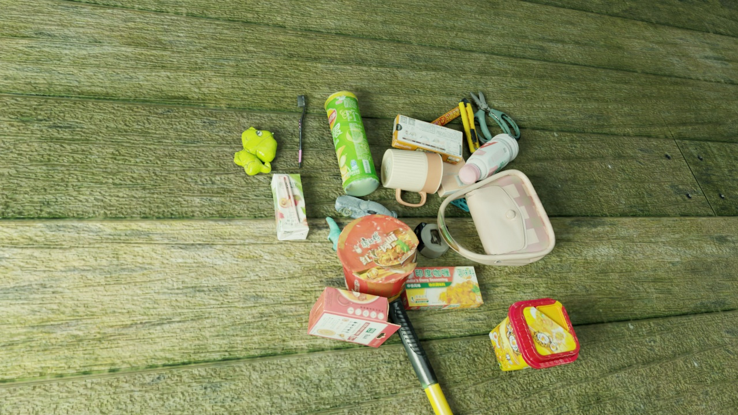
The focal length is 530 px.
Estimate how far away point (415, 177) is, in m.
1.032
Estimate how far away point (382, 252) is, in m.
0.857
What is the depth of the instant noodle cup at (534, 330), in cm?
93.8
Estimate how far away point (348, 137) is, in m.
1.029
